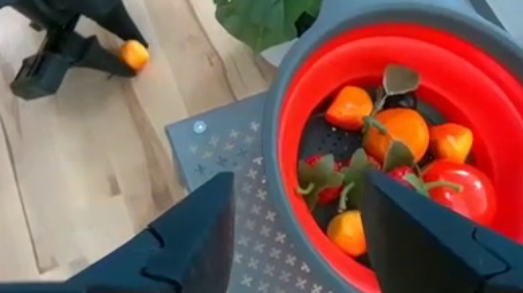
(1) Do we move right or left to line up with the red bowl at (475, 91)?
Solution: right
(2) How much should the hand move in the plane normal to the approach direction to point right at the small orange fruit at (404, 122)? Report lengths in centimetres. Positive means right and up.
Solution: [8, -5]
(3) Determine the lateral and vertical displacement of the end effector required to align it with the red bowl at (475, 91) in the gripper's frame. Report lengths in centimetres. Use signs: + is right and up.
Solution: [14, -3]
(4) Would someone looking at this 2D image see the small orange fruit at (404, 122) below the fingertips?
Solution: no
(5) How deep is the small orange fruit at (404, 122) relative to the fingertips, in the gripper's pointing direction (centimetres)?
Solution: 18
